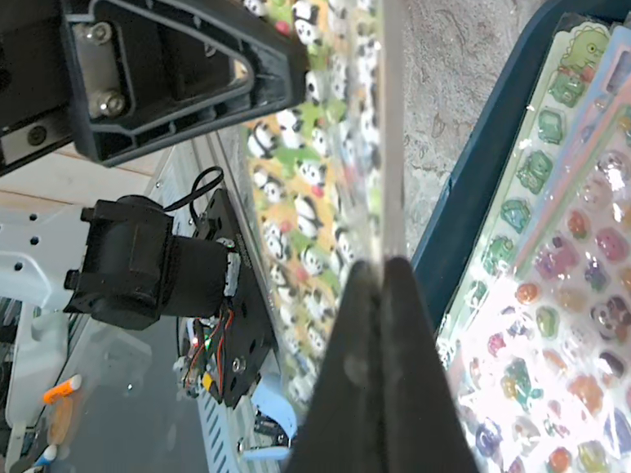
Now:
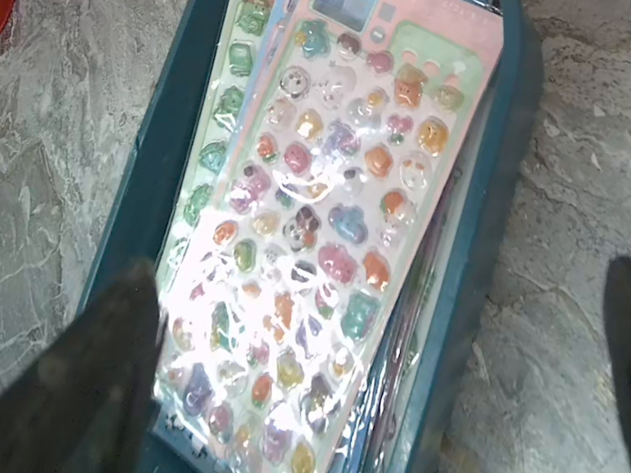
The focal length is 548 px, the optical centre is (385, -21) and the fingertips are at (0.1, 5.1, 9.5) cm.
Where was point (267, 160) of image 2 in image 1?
[577, 236]
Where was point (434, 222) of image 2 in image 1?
out of view
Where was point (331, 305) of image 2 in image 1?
out of view
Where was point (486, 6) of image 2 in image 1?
out of view
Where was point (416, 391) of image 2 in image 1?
out of view
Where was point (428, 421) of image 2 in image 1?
out of view
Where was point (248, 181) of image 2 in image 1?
[556, 251]
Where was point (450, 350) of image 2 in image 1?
out of view
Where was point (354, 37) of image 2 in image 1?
out of view
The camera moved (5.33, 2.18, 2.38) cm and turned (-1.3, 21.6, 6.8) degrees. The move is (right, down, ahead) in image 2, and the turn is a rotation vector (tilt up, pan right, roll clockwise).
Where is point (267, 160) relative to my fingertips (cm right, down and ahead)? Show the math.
Same point in image 1: (577, 236)
Lens distortion: small
Without the rotation = (577, 236) rotated by (1.3, -21.6, -6.8) degrees = (389, 194)
Parallax in x = 389 - 267 = 122 px
Pixels from centre = 389 - 385 = 4 px
Depth = (focal length × move right - pixels from centre × move ahead) / parallax = (548 × 5.33 - 4 × 2.38) / 122 = (2920.84 - 9.52) / 122 = 2911.32 / 122 = 23.9 cm
Right of the camera ≈ -5.1 cm
Down from the camera ≈ 7.3 cm
Offset = (right, down, depth) - fingertips = (-5.1, 7.3, 23.9) - (0.1, 5.1, 9.5) = (-5.2, 2.2, 14.4) cm
Between the fingers? no
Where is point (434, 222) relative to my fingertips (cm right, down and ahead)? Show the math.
Same point in image 1: out of view, so can't triangulate
Estimated depth ≈ 20.4 cm
Right of the camera ≈ 1.9 cm
Down from the camera ≈ 8.4 cm
Offset = (right, down, depth) - fingertips = (1.9, 8.4, 20.4) - (0.1, 5.1, 9.5) = (1.8, 3.3, 10.9) cm
Between the fingers? no
